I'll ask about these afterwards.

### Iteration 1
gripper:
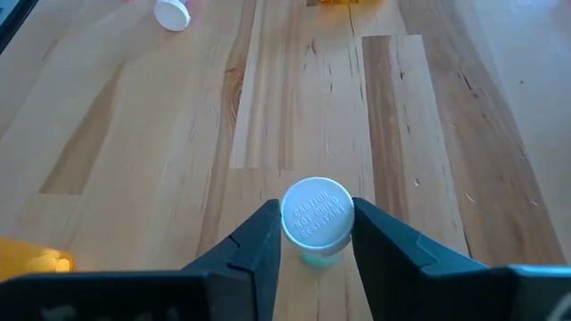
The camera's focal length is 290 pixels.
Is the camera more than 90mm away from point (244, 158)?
Yes.
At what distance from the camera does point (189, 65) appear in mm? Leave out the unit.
224

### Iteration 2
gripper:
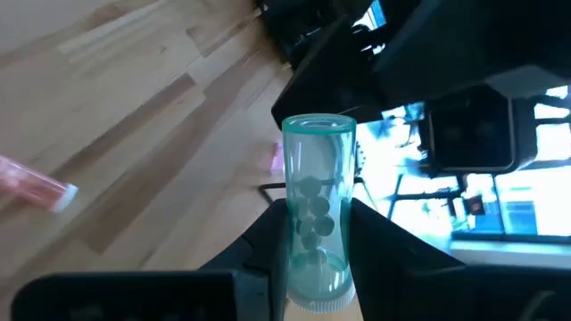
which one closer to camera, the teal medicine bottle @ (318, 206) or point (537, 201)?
teal medicine bottle @ (318, 206)
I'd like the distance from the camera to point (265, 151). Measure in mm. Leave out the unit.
495
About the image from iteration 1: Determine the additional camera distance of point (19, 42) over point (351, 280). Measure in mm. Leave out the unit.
115
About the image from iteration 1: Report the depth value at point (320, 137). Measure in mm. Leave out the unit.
182

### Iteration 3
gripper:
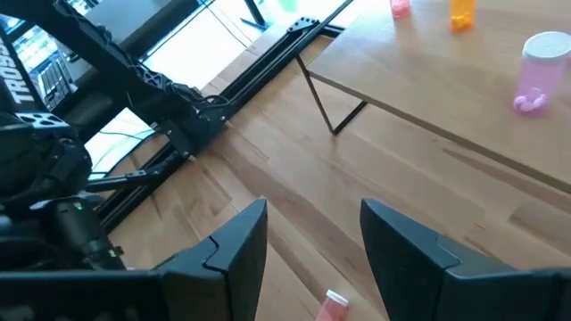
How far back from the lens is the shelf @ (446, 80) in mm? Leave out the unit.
289
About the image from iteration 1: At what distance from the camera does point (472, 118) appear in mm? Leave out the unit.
179
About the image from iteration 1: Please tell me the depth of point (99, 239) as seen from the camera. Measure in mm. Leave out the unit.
165
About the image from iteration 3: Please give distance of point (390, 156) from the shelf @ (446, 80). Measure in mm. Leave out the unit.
165
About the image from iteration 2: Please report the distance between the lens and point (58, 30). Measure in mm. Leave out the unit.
275
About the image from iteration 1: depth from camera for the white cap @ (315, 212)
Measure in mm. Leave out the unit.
96
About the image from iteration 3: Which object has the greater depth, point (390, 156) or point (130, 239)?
point (130, 239)
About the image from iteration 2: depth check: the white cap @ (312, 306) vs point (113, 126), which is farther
point (113, 126)
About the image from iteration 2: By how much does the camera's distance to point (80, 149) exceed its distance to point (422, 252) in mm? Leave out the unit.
214
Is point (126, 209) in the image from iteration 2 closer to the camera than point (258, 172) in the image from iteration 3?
Yes.
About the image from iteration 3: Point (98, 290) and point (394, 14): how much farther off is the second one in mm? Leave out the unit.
337
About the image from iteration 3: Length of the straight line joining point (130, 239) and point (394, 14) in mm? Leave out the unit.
596
